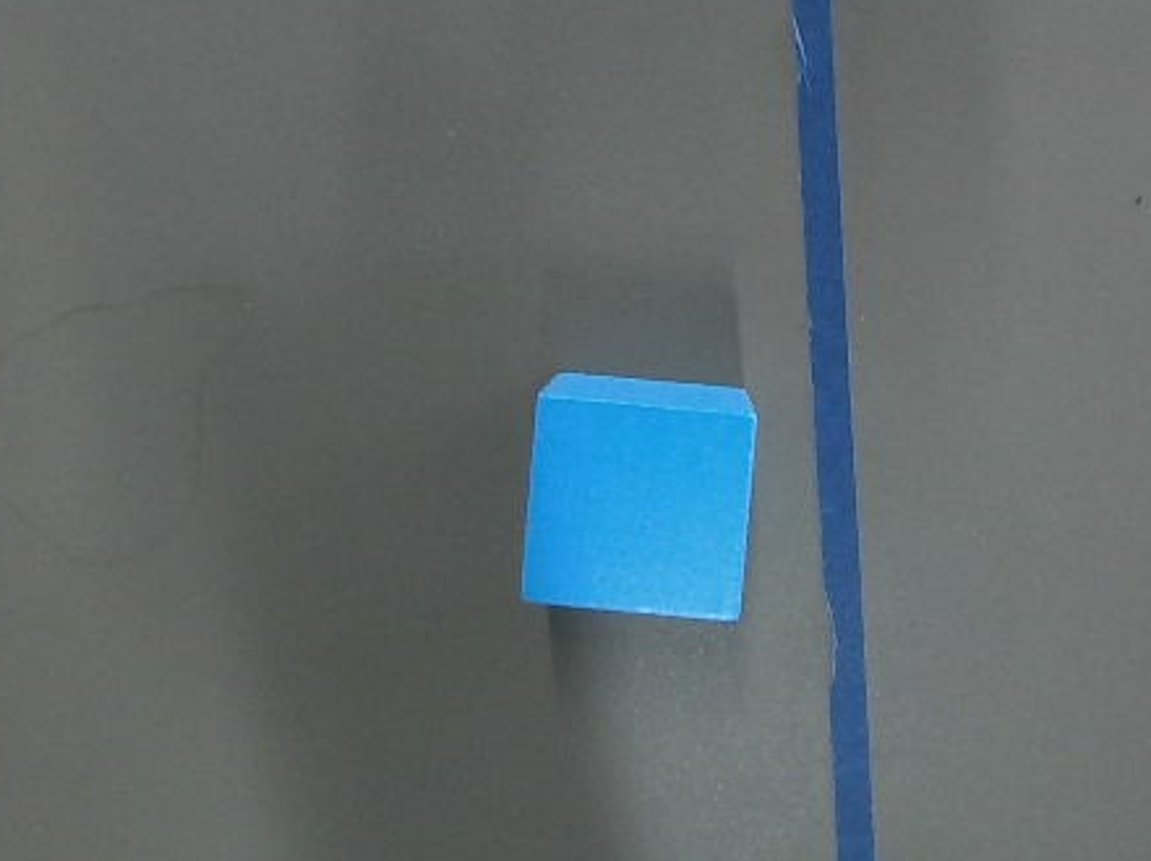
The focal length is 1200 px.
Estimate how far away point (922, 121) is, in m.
0.315
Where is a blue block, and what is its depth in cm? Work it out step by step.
Pixel: (643, 463)
Edge pixels: (530, 486), (748, 505)
Size in the image = sqrt((748 - 530)^2 + (505 - 486)^2) = 219 px
Physical size: about 5.1 cm
Depth = focal length * physical size / size in the image = 1200 * 5.1 / 219 = 27.9 cm
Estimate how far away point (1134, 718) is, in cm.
32.4
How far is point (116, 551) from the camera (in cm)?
33.2
